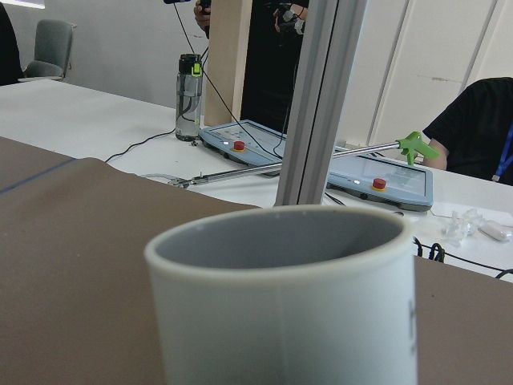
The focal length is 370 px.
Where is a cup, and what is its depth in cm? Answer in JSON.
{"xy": [280, 297], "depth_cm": 10.9}
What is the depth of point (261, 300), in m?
0.11
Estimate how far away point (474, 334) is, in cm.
39.4
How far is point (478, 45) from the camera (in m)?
1.99
